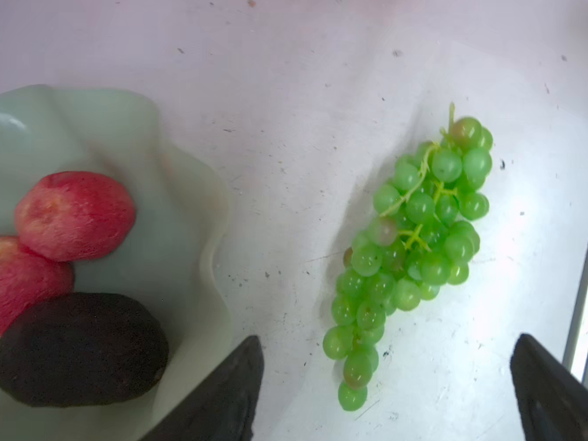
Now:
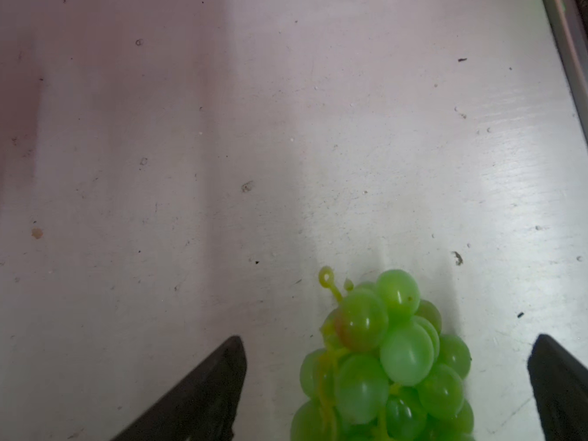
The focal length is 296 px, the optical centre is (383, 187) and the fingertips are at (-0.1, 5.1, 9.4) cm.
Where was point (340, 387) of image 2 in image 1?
[438, 158]
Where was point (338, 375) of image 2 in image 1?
[438, 155]
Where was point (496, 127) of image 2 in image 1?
[563, 108]
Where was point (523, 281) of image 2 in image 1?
[533, 197]
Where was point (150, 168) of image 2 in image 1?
[341, 7]
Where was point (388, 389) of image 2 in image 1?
[460, 174]
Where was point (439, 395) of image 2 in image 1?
[472, 207]
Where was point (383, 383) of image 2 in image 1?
[460, 170]
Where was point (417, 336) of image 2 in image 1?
[488, 157]
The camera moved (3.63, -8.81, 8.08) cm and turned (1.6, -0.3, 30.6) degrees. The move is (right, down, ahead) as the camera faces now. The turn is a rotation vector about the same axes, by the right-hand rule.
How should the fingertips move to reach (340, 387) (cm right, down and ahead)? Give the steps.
Match in image 1: (438, 158)
Lens distortion: small
Corrected for the turn = (438, 158) rotated by (-1.6, 0.3, -30.6) degrees = (419, 142)
Disparity in y = 142 - 387 = -245 px
Pixels from centre = 142 - 187 = -45 px
Depth = (focal length * move down - pixels from centre * move ahead) / disparity = (296 * (-8.81) - (-45) * 8.08) / (-245) = (-2607.76 - (-363.6)) / (-245) = -2244.16 / (-245) = 9.2 cm
Right of the camera ≈ -1.3 cm
Down from the camera ≈ 5.8 cm
From the fingertips = (right, down, depth) - fingertips = (-1.3, 5.8, 9.2) - (-0.1, 5.1, 9.4) = (-1.2, 0.7, -0.2) cm
Between the fingers? yes
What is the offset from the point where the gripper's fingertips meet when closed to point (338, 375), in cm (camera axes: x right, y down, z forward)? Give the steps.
Match in image 1: (438, 155)
Lens distortion: small
Corrected for the turn = (438, 155) rotated by (-1.6, 0.3, -30.6) degrees = (418, 139)
Disparity in y = 139 - 375 = -236 px
Pixels from centre = 139 - 187 = -48 px
Depth = (focal length * move down - pixels from centre * move ahead) / disparity = (296 * (-8.81) - (-48) * 8.08) / (-236) = (-2607.76 - (-387.84)) / (-236) = -2219.92 / (-236) = 9.4 cm
Right of the camera ≈ -1.4 cm
Down from the camera ≈ 5.6 cm
From the fingertips = (right, down, depth) - fingertips = (-1.4, 5.6, 9.4) - (-0.1, 5.1, 9.4) = (-1.3, 0.5, 0.0) cm
Between the fingers? yes
